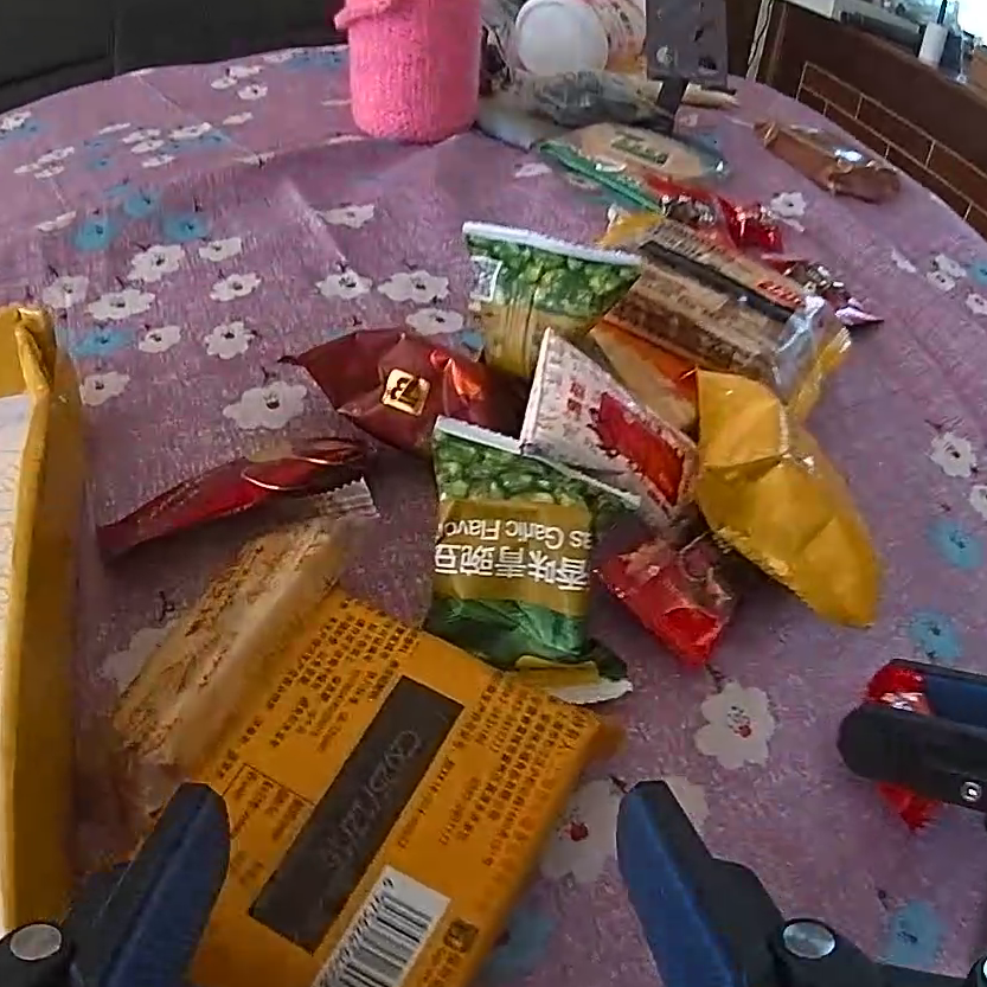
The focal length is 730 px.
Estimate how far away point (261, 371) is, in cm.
24.1
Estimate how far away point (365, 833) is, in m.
0.137
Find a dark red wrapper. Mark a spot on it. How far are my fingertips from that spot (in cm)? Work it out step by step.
Where the fingertips would meet: pixel (420, 795), depth ≈ 13.1 cm
Dark red wrapper: pixel (388, 380), depth ≈ 20.0 cm
Forward = object depth − fingertip depth = 20.0 − 13.1 = 6.9 cm
Right of the fingertips ≈ -0.9 cm
Down from the fingertips ≈ -9.8 cm
Straight-line distance = √(forward² + right² + down²) = √(6.9² + (-0.9)² + (-9.8)²) = 12.0 cm
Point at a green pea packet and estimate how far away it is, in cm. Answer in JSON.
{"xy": [532, 283], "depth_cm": 18.9}
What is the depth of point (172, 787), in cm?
13.8
